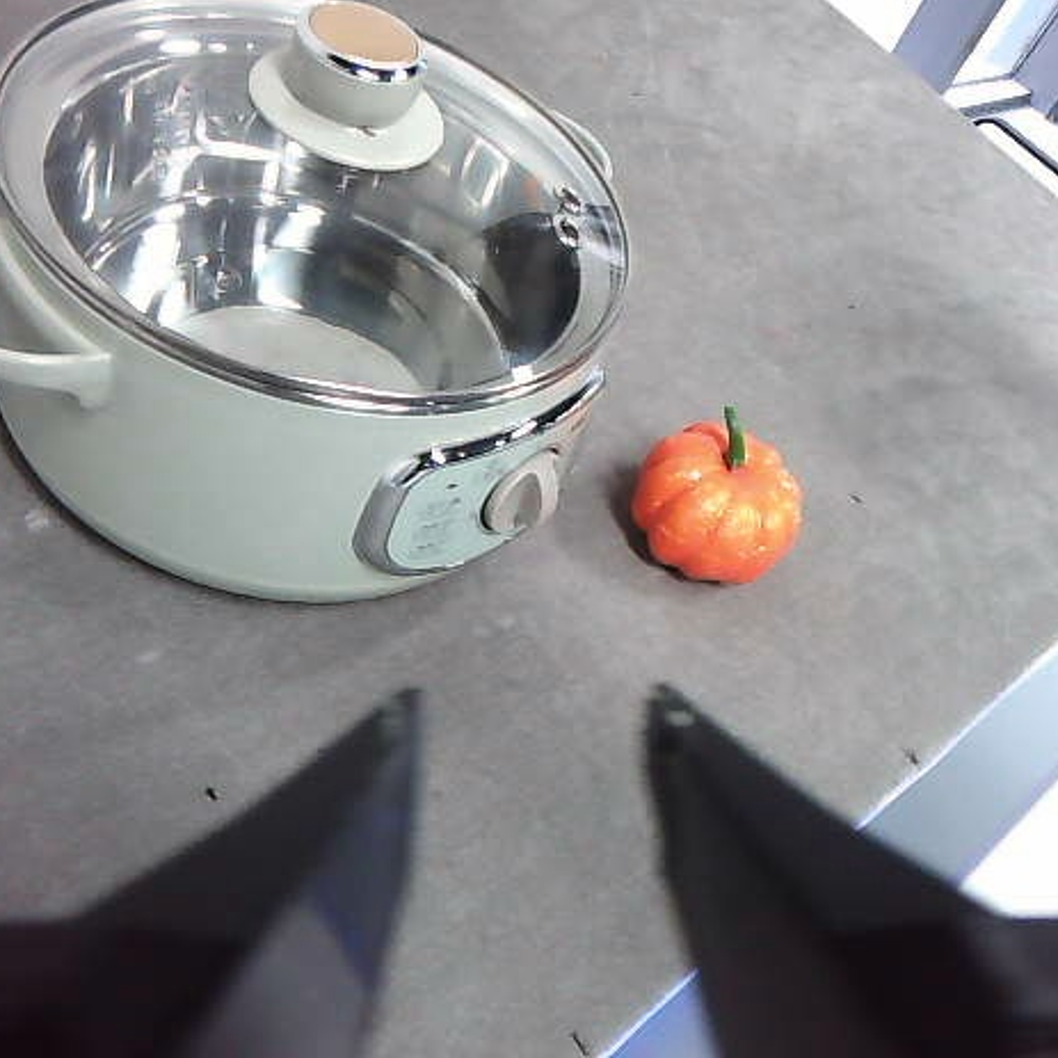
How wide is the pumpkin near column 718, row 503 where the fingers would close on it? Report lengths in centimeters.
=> 8.1cm
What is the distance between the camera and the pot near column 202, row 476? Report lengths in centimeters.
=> 35.8cm
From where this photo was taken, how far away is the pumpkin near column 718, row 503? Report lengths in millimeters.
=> 482mm
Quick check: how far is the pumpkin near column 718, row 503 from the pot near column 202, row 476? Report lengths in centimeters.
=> 23.6cm
